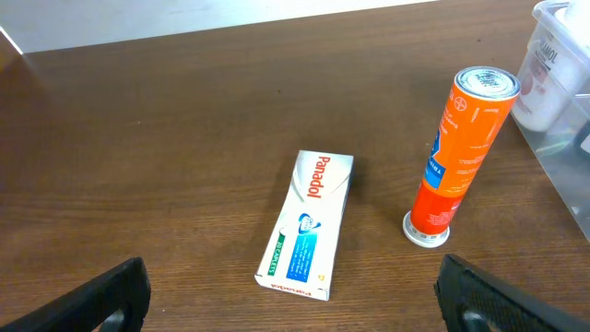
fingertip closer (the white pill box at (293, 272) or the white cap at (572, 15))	the white pill box
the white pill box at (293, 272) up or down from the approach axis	down
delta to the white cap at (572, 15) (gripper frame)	right by 21.9 cm; up by 7.6 cm; forward by 19.4 cm
